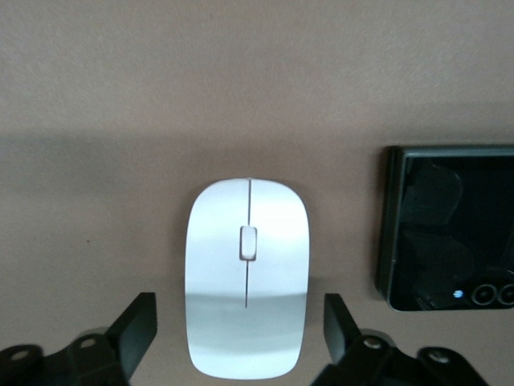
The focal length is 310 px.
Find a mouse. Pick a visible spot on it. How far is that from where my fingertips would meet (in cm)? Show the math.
Where the fingertips would meet: pixel (240, 314), depth ≈ 16.4 cm
Mouse: pixel (246, 273), depth ≈ 14.0 cm
Ahead = object depth − fingertip depth = 14.0 − 16.4 = -2.4 cm
Right of the fingertips ≈ 0.5 cm
Down from the fingertips ≈ -2.8 cm
Straight-line distance = √(ahead² + right² + down²) = √((-2.4)² + 0.5² + (-2.8)²) = 3.7 cm
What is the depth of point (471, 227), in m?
0.146
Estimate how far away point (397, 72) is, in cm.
13.9
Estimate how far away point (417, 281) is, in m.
0.152
